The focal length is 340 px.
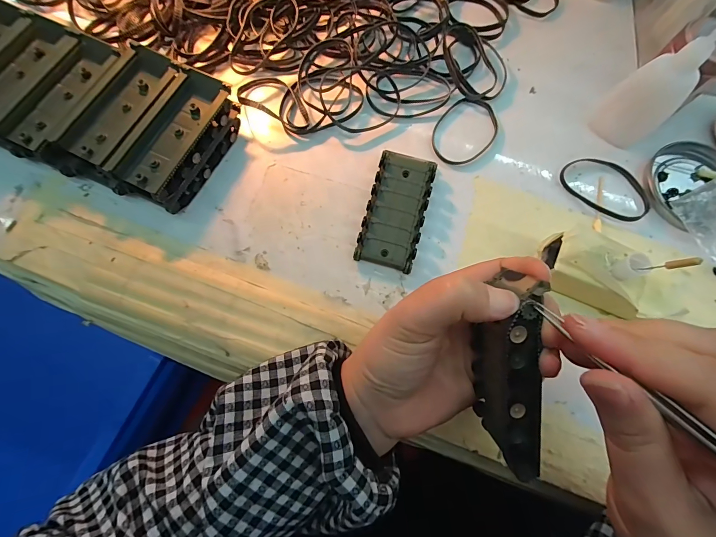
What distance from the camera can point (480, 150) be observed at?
28.5 cm

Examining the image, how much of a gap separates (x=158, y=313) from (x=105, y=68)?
0.636 feet

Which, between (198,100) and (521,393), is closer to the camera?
(521,393)

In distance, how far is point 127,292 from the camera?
0.767ft

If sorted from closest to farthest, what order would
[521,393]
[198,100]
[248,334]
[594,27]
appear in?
1. [521,393]
2. [248,334]
3. [198,100]
4. [594,27]

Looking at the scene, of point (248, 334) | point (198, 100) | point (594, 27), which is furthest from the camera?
point (594, 27)

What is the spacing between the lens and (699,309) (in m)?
0.250

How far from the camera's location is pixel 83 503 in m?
0.201

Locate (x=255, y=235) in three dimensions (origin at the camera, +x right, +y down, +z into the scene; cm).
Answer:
(-7.7, -2.5, 25.8)

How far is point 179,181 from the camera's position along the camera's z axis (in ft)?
0.805

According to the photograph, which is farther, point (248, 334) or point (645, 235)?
point (645, 235)

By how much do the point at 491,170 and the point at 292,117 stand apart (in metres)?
0.169

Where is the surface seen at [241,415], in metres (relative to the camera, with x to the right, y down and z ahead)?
(-0.065, 0.082, 0.191)

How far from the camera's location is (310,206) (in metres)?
0.265

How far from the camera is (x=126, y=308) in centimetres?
23.4

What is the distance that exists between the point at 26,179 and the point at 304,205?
21.4 centimetres

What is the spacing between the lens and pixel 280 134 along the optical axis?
0.283m

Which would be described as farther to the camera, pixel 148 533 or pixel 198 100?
pixel 198 100

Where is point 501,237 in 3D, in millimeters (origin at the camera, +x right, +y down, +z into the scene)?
(110, -24, 263)

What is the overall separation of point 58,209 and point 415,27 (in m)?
0.332

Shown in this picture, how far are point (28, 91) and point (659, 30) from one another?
52.6 cm

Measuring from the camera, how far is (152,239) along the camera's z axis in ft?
0.823

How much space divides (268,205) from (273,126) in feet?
0.236
